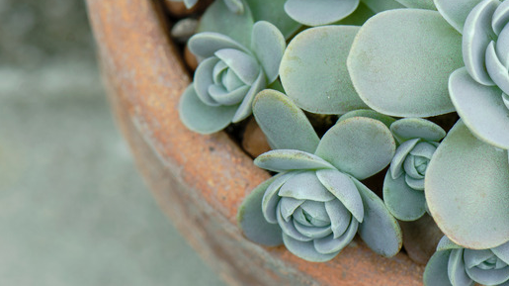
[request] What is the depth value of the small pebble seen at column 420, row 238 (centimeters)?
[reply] Estimated at 25.7 centimeters.
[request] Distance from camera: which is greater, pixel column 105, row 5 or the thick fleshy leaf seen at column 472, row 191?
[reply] Looks like pixel column 105, row 5.
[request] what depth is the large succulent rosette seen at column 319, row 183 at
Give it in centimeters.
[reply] 23.2 centimeters, roughly.
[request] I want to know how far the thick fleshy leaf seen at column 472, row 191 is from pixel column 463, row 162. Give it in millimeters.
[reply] Close to 7 millimeters.
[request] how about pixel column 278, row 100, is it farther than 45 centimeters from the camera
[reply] No.
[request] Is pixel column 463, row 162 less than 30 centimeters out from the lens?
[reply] Yes.
